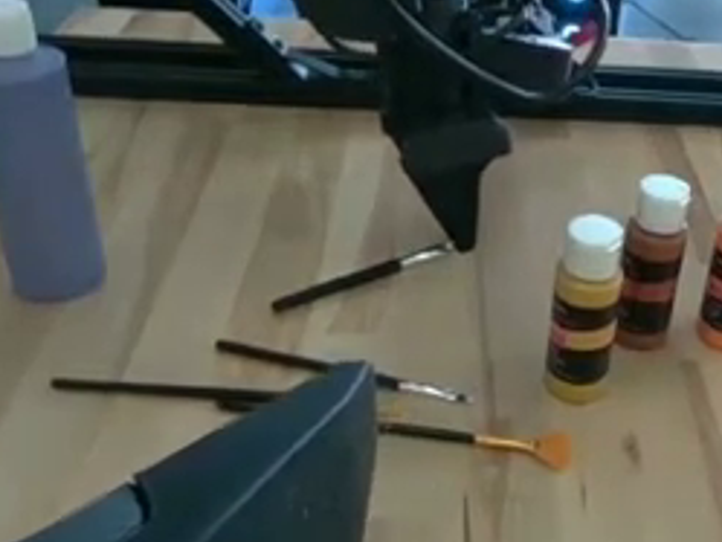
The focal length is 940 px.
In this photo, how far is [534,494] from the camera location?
0.437 meters

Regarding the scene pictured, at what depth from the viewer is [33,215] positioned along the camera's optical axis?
1.770 ft

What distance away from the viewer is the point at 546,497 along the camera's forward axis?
43.4 centimetres

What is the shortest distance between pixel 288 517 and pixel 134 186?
0.614 meters

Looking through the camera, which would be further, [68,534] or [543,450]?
[543,450]

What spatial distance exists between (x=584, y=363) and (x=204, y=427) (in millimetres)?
189

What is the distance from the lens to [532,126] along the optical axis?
29.44 inches

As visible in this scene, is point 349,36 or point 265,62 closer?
point 349,36

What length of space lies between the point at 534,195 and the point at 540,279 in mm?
102

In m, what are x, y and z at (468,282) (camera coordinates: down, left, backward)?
(0.007, -0.067, -0.574)

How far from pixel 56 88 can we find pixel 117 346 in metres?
0.136

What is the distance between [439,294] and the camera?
567 millimetres

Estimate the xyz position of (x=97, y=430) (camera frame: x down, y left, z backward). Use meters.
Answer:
(0.076, 0.121, -0.488)

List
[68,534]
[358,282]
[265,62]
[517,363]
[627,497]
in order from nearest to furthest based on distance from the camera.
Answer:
1. [68,534]
2. [627,497]
3. [517,363]
4. [358,282]
5. [265,62]

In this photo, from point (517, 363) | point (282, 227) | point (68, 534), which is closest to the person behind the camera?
point (68, 534)

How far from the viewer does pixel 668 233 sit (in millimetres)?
472

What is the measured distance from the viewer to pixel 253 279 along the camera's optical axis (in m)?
0.584

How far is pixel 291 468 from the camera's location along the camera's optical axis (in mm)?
83

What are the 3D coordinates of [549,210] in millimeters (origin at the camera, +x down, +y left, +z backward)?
(-42, -131, -642)

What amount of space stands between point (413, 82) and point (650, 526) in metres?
0.274

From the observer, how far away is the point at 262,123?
75.3 centimetres

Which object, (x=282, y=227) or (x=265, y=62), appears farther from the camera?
(x=265, y=62)

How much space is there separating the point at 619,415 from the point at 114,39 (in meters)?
0.558
